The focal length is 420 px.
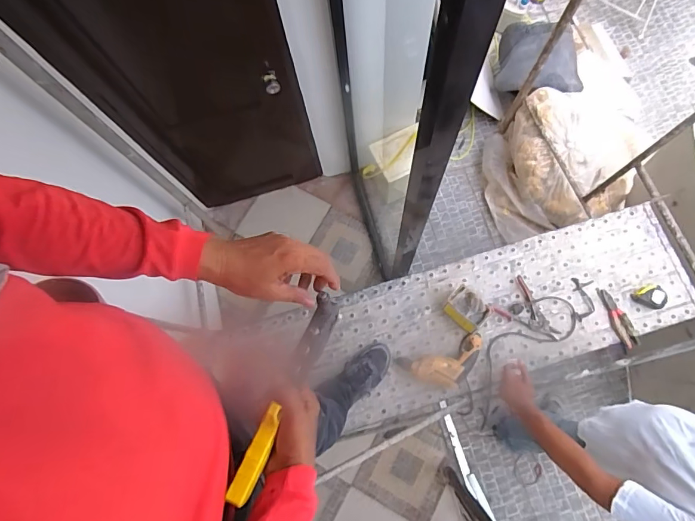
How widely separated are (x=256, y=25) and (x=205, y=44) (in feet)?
0.886

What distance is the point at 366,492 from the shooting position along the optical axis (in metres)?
2.255

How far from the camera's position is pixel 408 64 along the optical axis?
5.824 feet

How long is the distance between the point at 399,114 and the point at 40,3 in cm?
144.3

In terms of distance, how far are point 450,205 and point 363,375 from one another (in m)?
1.605

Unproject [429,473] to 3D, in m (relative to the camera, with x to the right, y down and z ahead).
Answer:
(0.441, 1.130, 2.254)

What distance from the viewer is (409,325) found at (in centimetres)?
145.6

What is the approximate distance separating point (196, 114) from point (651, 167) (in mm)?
2221

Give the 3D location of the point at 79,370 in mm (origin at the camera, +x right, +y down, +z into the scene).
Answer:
(-180, 74, 299)

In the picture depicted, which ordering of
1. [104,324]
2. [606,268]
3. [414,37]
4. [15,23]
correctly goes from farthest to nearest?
[414,37] → [606,268] → [15,23] → [104,324]

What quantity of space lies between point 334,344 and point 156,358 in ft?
3.571

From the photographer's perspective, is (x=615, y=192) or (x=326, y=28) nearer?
(x=326, y=28)

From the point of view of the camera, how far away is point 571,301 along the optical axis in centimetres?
142.7

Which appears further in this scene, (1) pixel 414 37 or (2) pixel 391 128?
(2) pixel 391 128

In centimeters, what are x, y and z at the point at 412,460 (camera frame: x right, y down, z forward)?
(35.7, 107.4, 228.7)

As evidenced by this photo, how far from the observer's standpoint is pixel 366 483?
225.8cm

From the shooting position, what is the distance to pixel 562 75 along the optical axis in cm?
243.9

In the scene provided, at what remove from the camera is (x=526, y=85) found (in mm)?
2352

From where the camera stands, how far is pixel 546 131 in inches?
86.00

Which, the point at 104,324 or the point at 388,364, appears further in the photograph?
the point at 388,364

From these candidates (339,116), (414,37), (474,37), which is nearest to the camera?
(474,37)

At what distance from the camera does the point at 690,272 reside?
4.776 feet

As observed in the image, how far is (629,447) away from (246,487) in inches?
43.32
